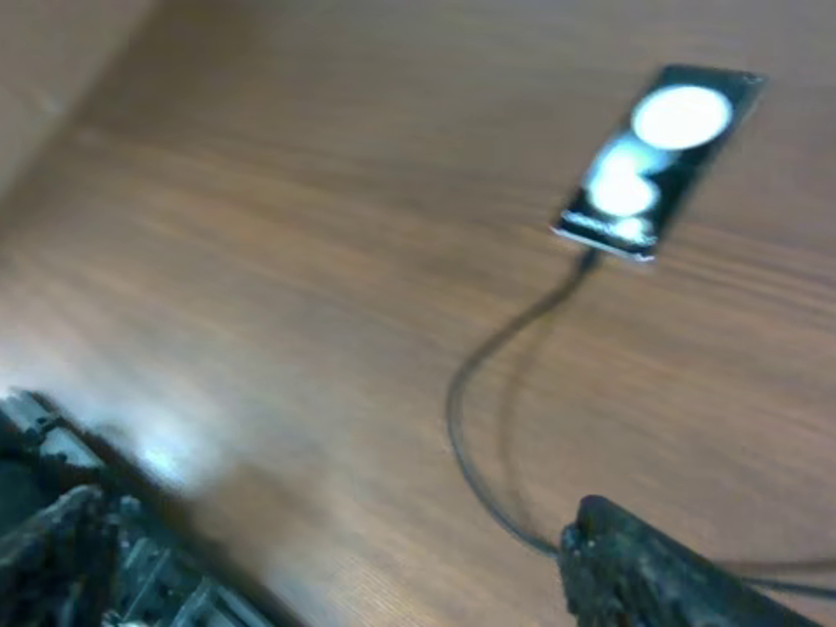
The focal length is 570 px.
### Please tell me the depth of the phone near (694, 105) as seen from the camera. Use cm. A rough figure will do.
41 cm

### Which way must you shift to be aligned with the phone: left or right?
Right

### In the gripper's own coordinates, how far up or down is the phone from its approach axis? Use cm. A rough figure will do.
Up 4 cm

